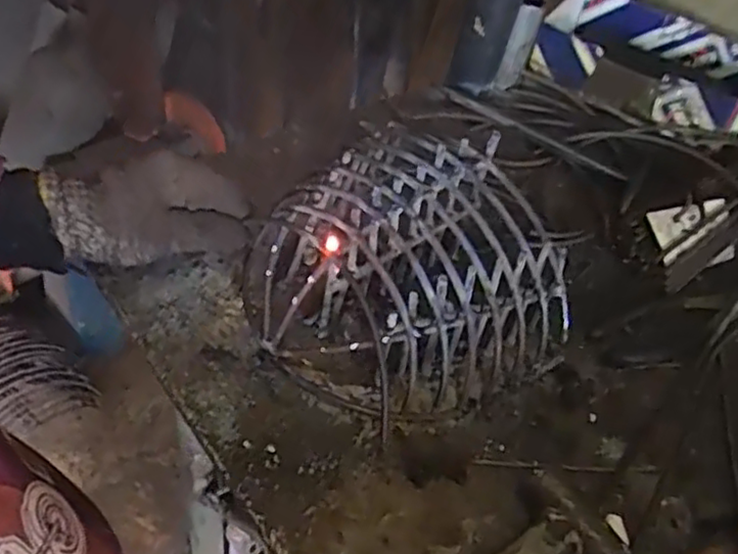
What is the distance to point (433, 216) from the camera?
1.562 ft

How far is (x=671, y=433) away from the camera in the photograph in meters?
0.501

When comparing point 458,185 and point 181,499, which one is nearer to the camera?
point 458,185

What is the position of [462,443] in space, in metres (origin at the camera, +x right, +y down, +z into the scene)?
(0.064, 0.114, 0.476)

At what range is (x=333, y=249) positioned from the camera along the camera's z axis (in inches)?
17.86

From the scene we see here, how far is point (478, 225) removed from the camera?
479 mm

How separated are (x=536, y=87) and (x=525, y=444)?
42.8 cm

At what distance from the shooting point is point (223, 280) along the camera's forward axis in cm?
52.9

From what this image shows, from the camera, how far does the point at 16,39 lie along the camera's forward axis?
1558 mm

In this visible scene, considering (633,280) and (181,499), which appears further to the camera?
(181,499)

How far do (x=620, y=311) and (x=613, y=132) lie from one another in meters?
0.222

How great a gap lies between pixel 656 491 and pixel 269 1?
0.883 metres

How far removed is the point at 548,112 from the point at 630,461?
383 mm

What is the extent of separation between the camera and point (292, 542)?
41.0cm

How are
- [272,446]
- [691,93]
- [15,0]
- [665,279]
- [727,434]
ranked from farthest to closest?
[15,0] > [691,93] > [665,279] > [727,434] > [272,446]

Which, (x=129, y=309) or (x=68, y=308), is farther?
(x=68, y=308)

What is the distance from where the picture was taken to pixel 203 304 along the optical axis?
51.4 cm

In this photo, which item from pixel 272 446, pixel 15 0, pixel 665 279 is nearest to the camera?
pixel 272 446

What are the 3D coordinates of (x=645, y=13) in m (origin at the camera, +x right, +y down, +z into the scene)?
(0.309, -0.295, 0.778)

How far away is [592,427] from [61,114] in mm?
1091

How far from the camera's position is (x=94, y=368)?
55.21 inches

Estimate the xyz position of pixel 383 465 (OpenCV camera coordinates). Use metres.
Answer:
(0.010, 0.124, 0.457)

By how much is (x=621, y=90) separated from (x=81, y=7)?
1046 mm
